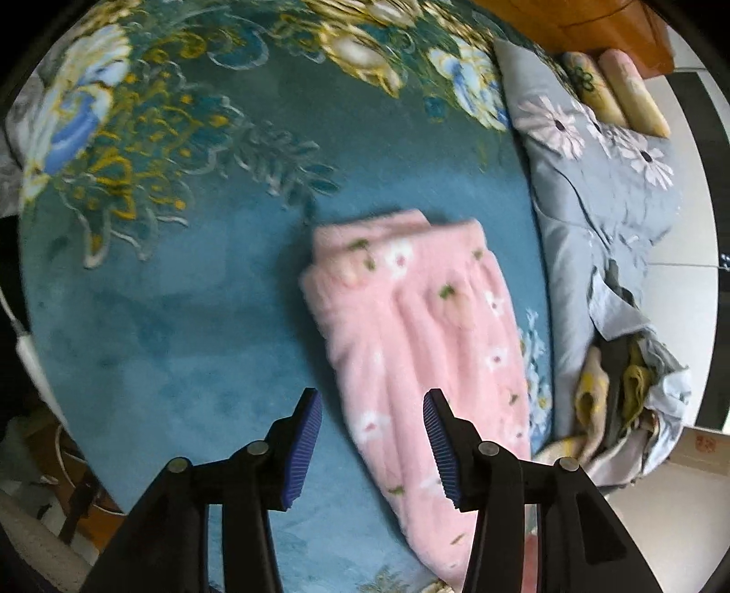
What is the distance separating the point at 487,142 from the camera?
0.301 m

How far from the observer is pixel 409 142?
243mm

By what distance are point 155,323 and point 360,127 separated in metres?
0.231

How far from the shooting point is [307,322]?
193mm

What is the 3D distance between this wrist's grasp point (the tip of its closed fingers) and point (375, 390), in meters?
0.064

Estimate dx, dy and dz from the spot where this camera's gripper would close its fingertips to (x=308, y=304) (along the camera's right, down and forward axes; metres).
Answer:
(-0.037, -0.040, 0.047)

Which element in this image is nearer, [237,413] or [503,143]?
[237,413]

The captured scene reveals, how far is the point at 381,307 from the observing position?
192 mm

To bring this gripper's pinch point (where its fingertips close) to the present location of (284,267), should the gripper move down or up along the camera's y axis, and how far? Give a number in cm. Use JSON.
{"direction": "up", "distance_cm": 6.5}

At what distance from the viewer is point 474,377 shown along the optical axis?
0.772ft

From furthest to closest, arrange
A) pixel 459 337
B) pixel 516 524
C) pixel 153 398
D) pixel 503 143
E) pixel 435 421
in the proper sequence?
pixel 503 143
pixel 459 337
pixel 153 398
pixel 435 421
pixel 516 524

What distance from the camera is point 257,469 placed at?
0.213ft

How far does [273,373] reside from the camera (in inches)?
7.07

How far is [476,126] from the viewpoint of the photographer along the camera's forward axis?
0.292 m

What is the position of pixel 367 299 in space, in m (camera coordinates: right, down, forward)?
(0.000, -0.008, 0.184)

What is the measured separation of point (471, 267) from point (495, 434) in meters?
0.182

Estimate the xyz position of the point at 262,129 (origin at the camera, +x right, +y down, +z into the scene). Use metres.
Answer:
(-0.082, -0.142, 0.173)

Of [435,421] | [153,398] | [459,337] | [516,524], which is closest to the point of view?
[516,524]

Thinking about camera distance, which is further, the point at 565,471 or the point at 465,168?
the point at 465,168

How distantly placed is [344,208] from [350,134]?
75mm

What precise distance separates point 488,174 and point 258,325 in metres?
0.319

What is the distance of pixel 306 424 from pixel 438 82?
0.392 meters

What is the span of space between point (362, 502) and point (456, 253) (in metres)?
0.237

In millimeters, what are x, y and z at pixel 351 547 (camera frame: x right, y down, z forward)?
(-16, 239, 208)

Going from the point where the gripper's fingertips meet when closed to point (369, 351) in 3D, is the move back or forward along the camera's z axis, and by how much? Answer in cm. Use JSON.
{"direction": "forward", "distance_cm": 5.6}

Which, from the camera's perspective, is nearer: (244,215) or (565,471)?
(565,471)

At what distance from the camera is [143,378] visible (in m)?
0.137
